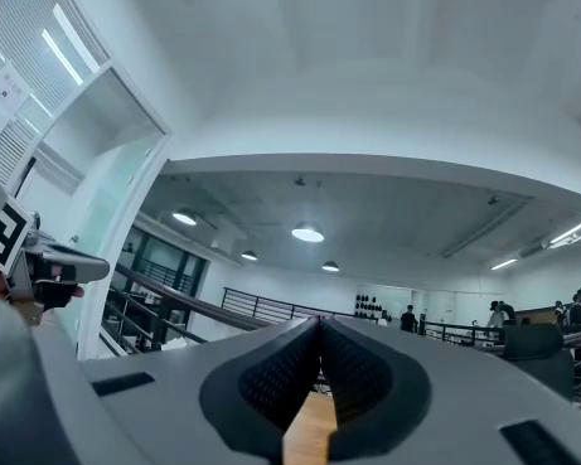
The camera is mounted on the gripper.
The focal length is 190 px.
**the point at (374, 252) or the point at (291, 96) nearer to camera**
The point at (291, 96)

**Does the point at (226, 315) appear deeper in the image than the point at (169, 135)? Reply YES or NO.**
NO

**From the camera, how far is the point at (385, 199)? No need to be exact.**
3.4 metres

**Depth of the point at (179, 78) from the viewer? No need to be exact.**
1.7 metres

**What's the 3D distance the point at (374, 252) to the point at (179, 78)? No need to be exact.**
6.0 metres

**quick q: the point at (227, 119) under 0.9 metres from the cam? Reply YES or NO.**
NO

**I'd like to know the distance between the point at (227, 119) and the point at (226, 315). No need to be exact.**
2.0 metres

